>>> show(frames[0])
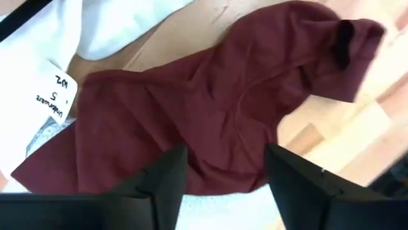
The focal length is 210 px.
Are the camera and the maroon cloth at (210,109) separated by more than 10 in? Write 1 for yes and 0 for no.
0
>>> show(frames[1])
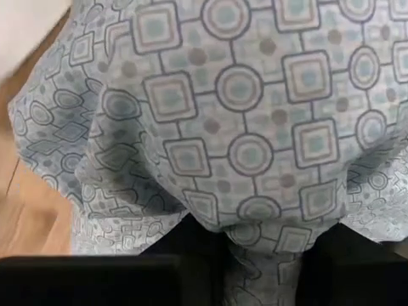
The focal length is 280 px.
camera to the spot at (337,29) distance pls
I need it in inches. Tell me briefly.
That's 2 in.
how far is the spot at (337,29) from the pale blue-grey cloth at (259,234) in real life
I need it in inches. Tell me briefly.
Roughly 2 in in a straight line.
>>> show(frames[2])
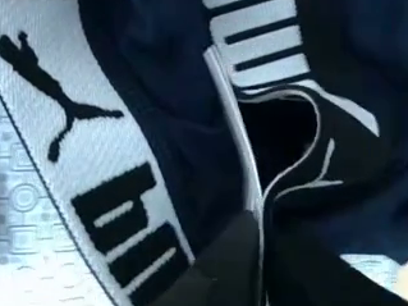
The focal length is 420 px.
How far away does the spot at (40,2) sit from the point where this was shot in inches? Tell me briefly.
Maybe 4 in.
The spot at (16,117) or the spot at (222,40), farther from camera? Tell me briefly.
I'd go with the spot at (222,40).
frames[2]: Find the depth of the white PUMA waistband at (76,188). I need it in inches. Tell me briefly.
4 in or so.
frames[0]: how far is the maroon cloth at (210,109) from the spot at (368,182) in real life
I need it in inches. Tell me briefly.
About 10 in apart.
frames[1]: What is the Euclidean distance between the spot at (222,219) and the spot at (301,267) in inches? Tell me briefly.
The distance is about 1 in.
